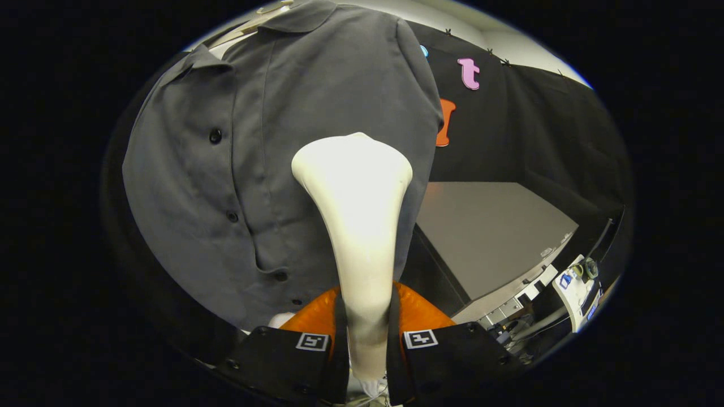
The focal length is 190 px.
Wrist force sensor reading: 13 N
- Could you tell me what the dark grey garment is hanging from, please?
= A hanger.
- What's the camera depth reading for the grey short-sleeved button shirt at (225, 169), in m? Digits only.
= 0.15
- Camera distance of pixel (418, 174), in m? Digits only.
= 0.20
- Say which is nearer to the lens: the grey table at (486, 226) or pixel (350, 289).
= pixel (350, 289)
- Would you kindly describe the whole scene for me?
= A gripper with orange pads and black-and-white markers holds a cream-white handheld object in front of a dark grey buttoned garment. Behind it are black curtains with colourful letters on them, including a pink t. A plain grey surface and some assorted equipment are visible on the right.
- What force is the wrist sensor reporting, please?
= The wrist force sensor is reporting 13 N.
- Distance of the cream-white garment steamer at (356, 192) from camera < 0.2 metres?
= yes
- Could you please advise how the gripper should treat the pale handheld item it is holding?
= Keep a firm, steady grip.
